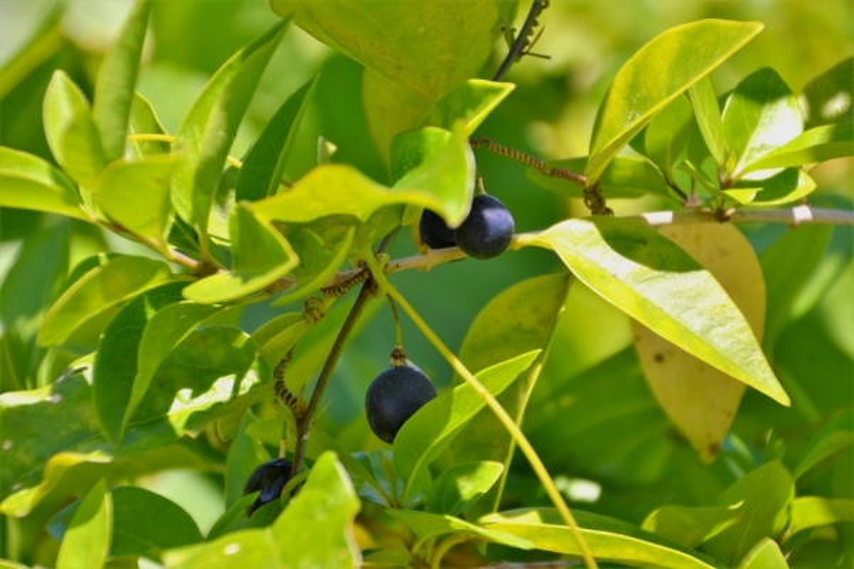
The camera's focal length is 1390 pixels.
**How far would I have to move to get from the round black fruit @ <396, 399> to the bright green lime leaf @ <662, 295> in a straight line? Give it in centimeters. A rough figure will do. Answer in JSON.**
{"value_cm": 4}

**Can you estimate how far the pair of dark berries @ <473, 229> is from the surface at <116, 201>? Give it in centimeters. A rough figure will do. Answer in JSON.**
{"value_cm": 5}

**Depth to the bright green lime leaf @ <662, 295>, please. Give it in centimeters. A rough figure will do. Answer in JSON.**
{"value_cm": 20}

